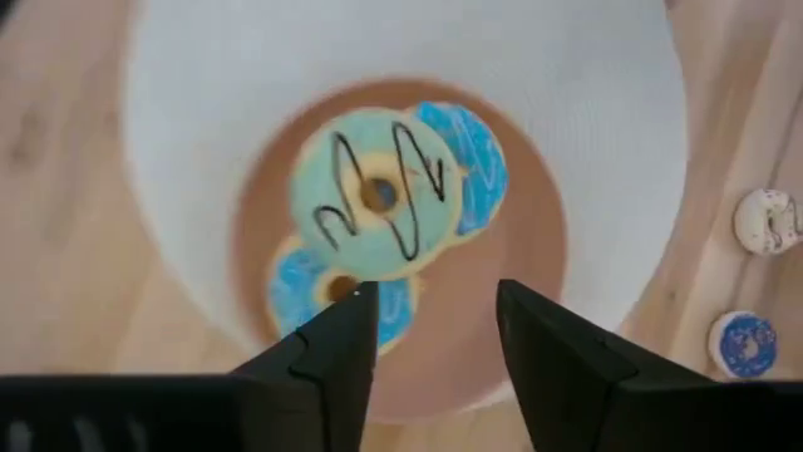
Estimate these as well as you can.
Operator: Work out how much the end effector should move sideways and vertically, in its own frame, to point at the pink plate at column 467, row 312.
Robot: Right by 0.028 meters, down by 0.078 meters.
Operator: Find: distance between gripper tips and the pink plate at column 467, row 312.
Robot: 0.148 meters.
